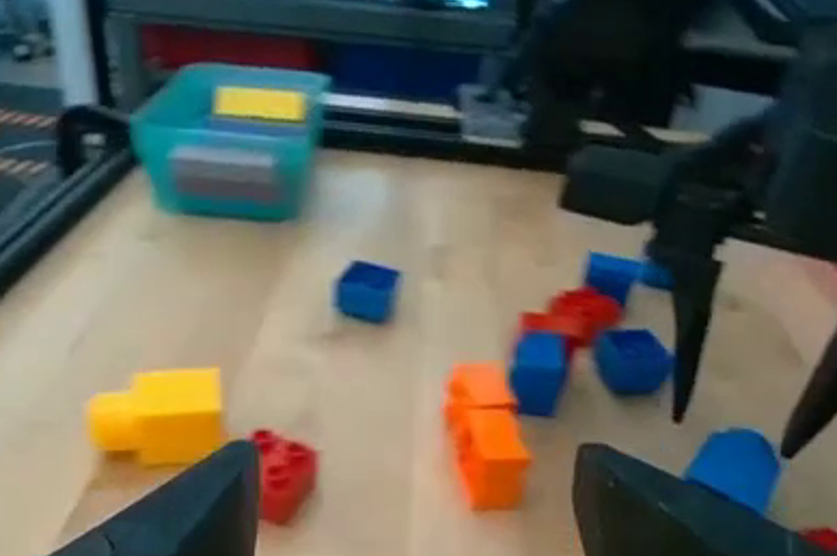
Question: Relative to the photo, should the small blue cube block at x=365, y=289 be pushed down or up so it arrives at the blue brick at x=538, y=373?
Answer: Down

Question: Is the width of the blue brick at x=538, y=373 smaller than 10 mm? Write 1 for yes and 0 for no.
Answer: 0

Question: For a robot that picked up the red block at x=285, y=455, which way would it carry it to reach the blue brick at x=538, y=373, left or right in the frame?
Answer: Right

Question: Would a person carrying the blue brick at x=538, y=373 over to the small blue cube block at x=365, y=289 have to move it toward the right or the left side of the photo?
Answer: Left

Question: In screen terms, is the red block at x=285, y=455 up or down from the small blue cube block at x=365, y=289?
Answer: Down

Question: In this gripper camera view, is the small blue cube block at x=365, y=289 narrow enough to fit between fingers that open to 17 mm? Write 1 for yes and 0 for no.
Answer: 0

